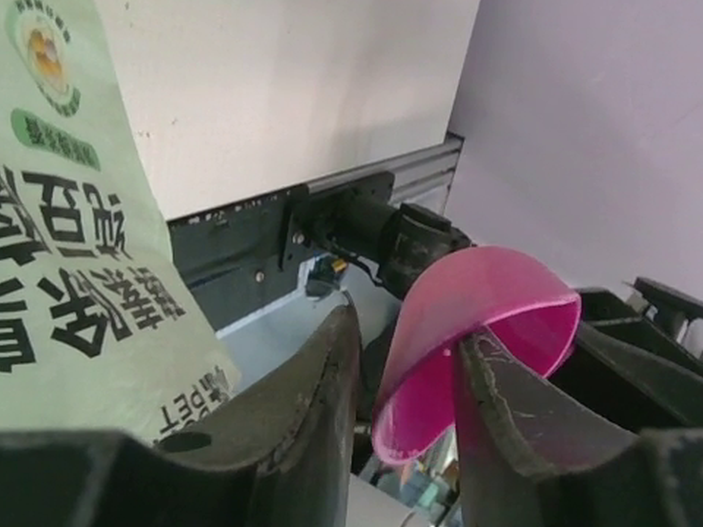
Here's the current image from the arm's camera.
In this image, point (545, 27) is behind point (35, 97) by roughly 608 mm.
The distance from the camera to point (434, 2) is 681 mm.
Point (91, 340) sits 163 mm from the camera.
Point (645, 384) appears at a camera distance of 264 mm.
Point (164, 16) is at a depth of 398 mm.
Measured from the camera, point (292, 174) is 587 mm away.
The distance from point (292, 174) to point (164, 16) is 212 mm.
